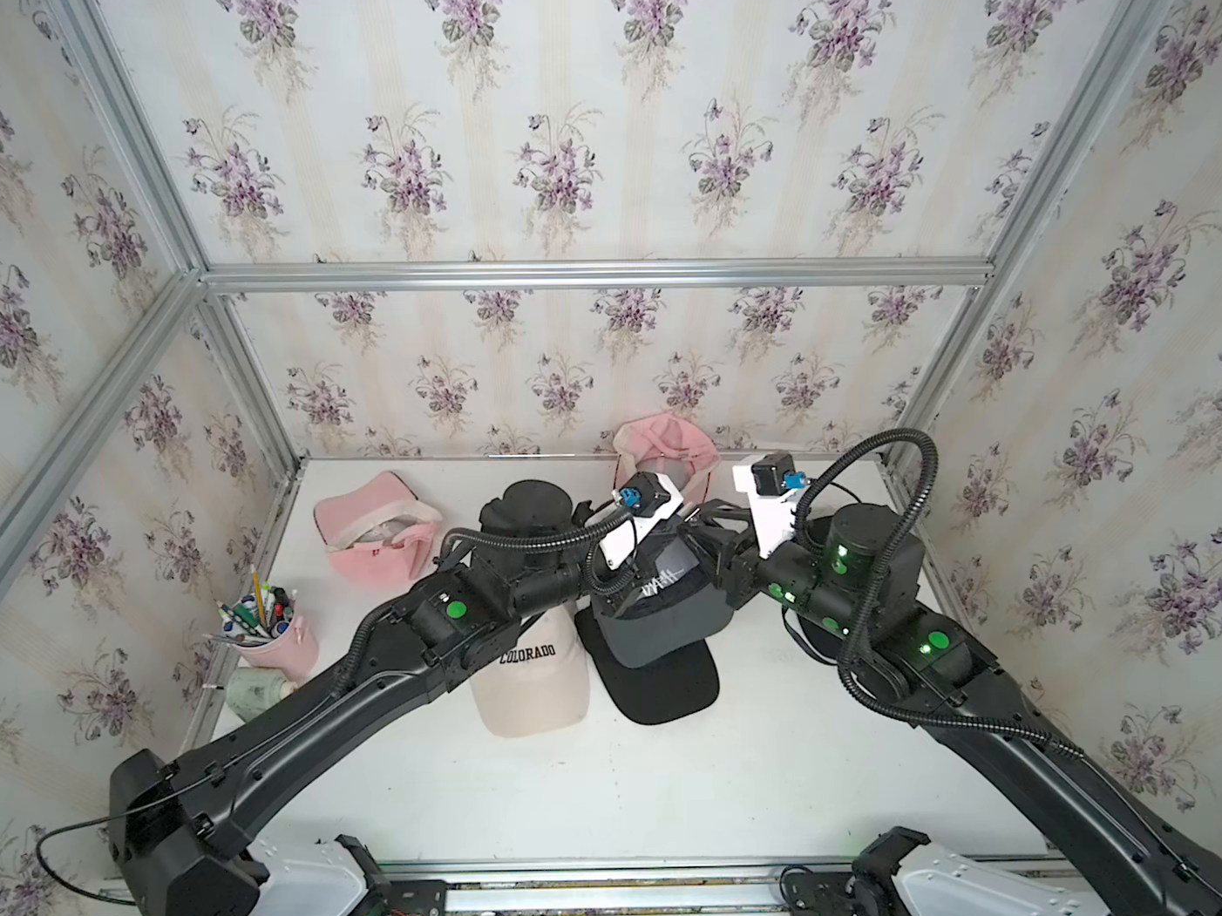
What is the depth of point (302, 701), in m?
0.44
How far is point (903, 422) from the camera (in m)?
1.22
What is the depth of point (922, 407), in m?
1.17
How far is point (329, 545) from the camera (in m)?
1.05
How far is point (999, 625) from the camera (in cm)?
101.0
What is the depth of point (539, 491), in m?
0.52
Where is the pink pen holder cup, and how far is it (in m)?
(263, 625), 0.906 m
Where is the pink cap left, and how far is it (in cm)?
(381, 532), 110.5 cm
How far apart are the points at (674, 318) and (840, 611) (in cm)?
67.7
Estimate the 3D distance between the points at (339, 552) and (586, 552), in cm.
61.3
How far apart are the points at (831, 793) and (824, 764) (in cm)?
3.7
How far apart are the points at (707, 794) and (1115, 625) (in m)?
0.56
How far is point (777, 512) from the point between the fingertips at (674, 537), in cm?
11.8
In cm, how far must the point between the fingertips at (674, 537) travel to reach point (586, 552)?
12.5
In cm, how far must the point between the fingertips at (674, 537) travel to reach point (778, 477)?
13.9
